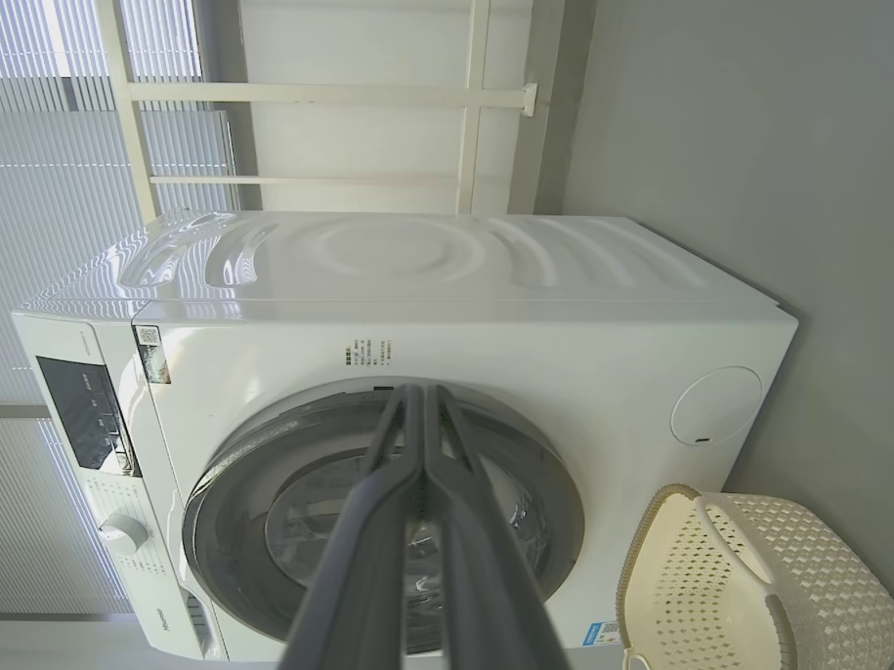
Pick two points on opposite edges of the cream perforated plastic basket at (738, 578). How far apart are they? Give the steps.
Real span ≈ 26.4 cm
Endpoints: (621, 578), (875, 578)
Apparent span = 875 - 621 = 254 px
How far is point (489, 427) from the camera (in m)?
0.45
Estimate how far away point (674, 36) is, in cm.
72.9
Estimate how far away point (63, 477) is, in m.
1.60
